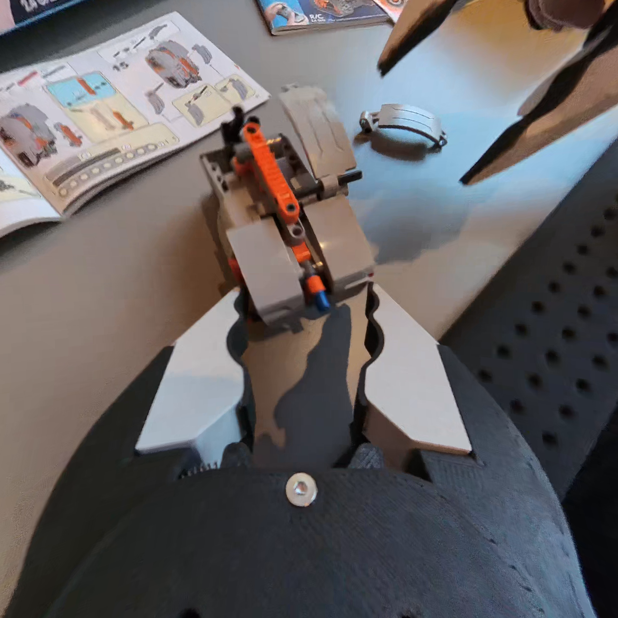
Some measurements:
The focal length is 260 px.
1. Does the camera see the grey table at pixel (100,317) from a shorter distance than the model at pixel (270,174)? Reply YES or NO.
NO.
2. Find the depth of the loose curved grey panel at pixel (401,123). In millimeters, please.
207 mm.
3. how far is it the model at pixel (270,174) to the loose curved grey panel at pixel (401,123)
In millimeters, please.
150 mm.
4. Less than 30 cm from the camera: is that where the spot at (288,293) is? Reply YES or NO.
YES.
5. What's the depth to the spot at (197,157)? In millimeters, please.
198 mm.
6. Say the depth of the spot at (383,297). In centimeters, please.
11.8 cm.
